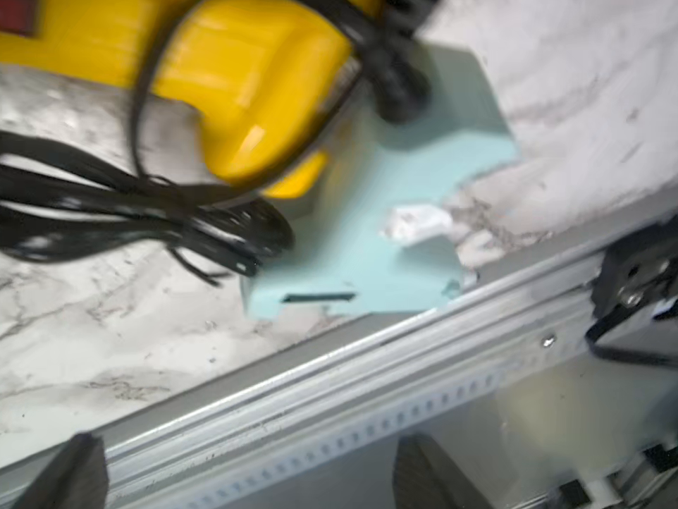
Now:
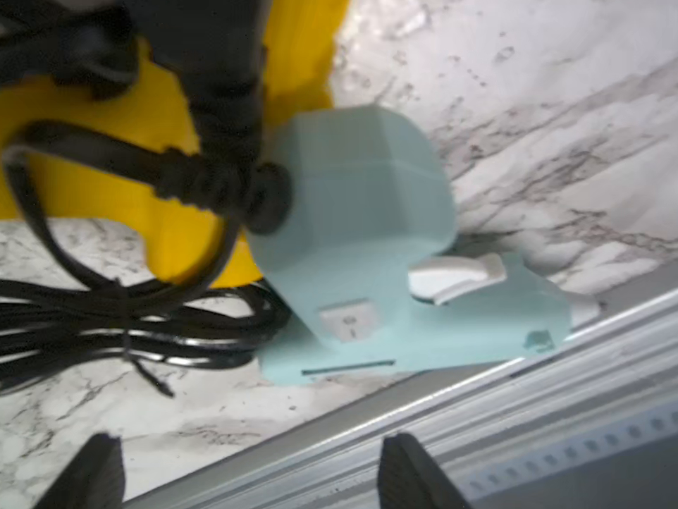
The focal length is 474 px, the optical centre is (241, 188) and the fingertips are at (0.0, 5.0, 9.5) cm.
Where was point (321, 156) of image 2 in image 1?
[448, 70]
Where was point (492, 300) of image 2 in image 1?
[432, 252]
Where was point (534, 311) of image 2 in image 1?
[454, 266]
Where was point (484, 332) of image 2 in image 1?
[424, 276]
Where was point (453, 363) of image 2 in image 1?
[388, 308]
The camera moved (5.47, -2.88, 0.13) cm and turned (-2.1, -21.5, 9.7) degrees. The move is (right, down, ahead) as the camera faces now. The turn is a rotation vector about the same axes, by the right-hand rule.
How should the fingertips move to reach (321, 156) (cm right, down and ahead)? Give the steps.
Match in image 1: (448, 70)
Lens distortion: small
Corrected for the turn = (448, 70) rotated by (2.1, 21.5, -9.7) degrees = (685, -47)
Parallax in x = 685 − 321 = 364 px
Pixels from centre = 685 − 241 = 444 px
Depth = (focal length × move right − pixels from centre × move ahead) / parallax = (474 × 5.47 − 444 × 0.13) / 364 = (2592.78 − 57.72) / 364 = 2535.06 / 364 = 7.0 cm
Right of the camera = (x − centre x) × depth / focal length = (321 − 241) × 7.0 / 474 = 1.2 cm
Down from the camera = (y − centre y) × depth / focal length = (156 − 188) × 7.0 / 474 = -0.5 cm
Offset = (right, down, depth) − fingertips = (1.2, -0.5, 7.0) − (0.0, 5.0, 9.5) = (1.2, -5.5, -2.5) cm
If I closed now, would that point be between the fingertips? no
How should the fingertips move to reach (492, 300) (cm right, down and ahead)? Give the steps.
Match in image 1: (432, 252)
Lens distortion: small
Corrected for the turn = (432, 252) rotated by (2.1, 21.5, -9.7) degrees = (698, 190)
Parallax in x = 698 − 492 = 206 px
Pixels from centre = 698 − 241 = 457 px
Depth = (focal length × move right − pixels from centre × move ahead) / parallax = (474 × 5.47 − 457 × 0.13) / 206 = (2592.78 − 59.41) / 206 = 2533.37 / 206 = 12.3 cm
Right of the camera ≈ 6.5 cm
Down from the camera ≈ 2.7 cm
Offset = (right, down, depth) − fingertips = (6.5, 2.7, 12.3) − (0.0, 5.0, 9.5) = (6.5, -2.3, 2.8) cm
If I closed now, would that point be between the fingertips? no
